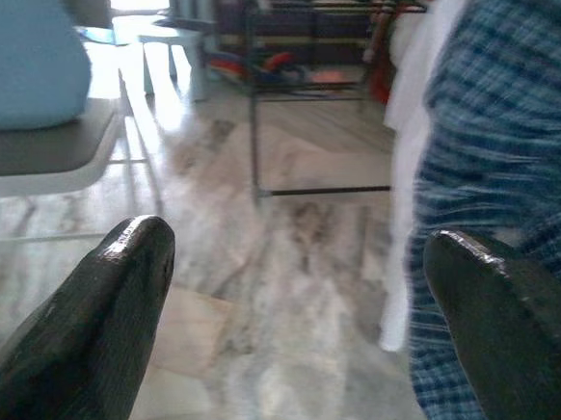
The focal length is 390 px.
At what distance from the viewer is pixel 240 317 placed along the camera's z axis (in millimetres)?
961

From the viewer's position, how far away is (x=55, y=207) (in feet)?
4.003

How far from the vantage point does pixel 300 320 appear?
96.1cm

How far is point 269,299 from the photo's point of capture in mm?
1001

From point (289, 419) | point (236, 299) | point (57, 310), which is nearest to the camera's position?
point (57, 310)

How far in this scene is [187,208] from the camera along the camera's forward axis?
48.85 inches

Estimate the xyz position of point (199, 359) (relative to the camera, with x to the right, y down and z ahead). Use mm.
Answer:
(-184, 340, 880)

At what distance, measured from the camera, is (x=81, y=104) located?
2.758ft

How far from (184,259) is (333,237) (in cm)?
44.0

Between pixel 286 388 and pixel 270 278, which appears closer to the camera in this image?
pixel 286 388

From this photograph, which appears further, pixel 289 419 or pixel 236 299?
pixel 236 299

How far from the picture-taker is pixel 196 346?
90.2 centimetres

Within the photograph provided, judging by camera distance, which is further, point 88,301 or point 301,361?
point 301,361

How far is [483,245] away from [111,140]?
0.870 metres

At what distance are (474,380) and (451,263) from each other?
25mm

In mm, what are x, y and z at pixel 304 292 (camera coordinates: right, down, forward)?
(62, 215, 1020)

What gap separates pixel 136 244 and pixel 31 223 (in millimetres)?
1305

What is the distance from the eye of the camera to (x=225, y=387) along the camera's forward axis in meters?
0.839

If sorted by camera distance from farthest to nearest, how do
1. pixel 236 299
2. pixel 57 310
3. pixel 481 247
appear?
pixel 236 299, pixel 481 247, pixel 57 310

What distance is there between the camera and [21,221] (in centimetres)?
117.1

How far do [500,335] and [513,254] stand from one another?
1.8 centimetres

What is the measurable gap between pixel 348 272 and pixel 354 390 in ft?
1.052

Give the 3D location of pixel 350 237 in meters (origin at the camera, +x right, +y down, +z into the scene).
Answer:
(0.210, 0.083, 1.177)
